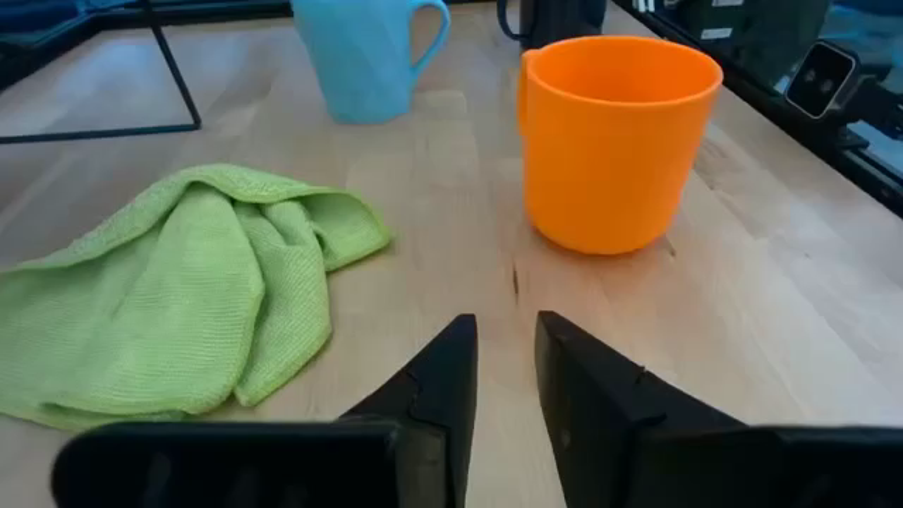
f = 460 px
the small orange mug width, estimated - 8 cm
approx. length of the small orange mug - 11 cm
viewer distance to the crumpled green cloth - 21 cm
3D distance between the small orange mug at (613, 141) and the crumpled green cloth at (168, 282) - 21 cm
